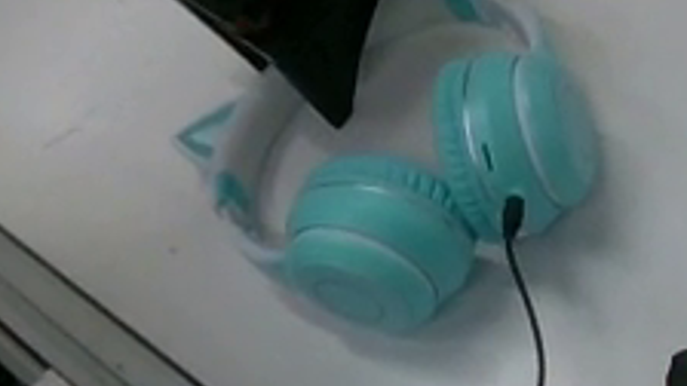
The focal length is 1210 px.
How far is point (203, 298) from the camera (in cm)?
61.5
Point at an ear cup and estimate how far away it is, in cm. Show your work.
Position in the image: (378, 237)
Opposite edges: (295, 200), (463, 284)
Size in pixels = √((463 - 295)² + (284 - 200)²) = 188 px
Physical size ≈ 8.0 cm
Depth = focal length · physical size / size in pixels = 1210 · 8.0 / 188 = 51.5 cm
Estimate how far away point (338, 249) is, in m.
0.500
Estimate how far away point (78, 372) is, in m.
0.628
